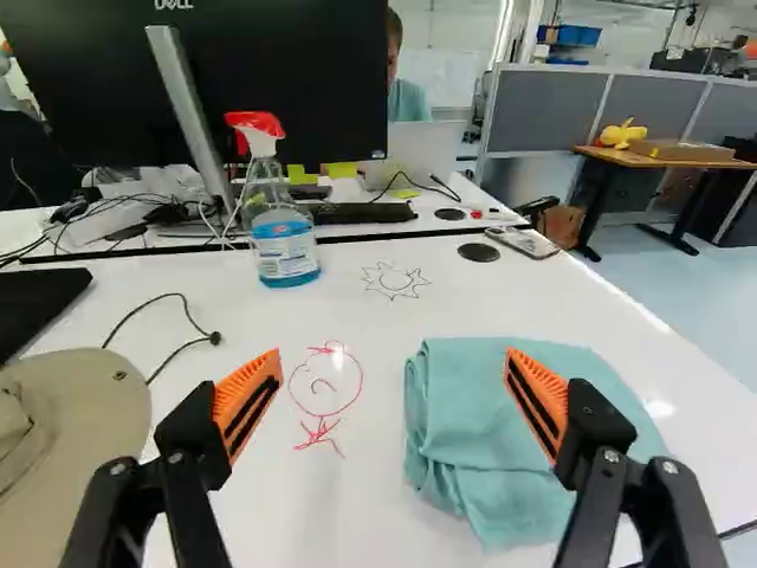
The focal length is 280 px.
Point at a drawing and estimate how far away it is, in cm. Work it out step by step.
Location: (324, 385)
Opposite edges: (289, 390), (354, 401)
Size in pixels = sqrt((354 - 289)**2 + (401 - 390)**2) = 66 px
Actual size ~ 7.9 cm
Depth = focal length * actual size / size in pixels = 280 * 7.9 / 66 = 33.5 cm
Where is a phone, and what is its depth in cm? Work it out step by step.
Location: (537, 247)
Opposite edges: (496, 227), (553, 254)
Size in pixels = sqrt((553 - 496)**2 + (254 - 227)**2) = 63 px
Actual size ~ 14.9 cm
Depth = focal length * actual size / size in pixels = 280 * 14.9 / 63 = 66.2 cm
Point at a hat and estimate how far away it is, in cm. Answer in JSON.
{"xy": [75, 407], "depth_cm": 29.7}
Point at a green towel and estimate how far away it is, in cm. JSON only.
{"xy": [477, 462], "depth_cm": 24.5}
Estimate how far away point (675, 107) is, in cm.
202.1
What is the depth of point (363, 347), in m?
0.388
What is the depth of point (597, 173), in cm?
200.3
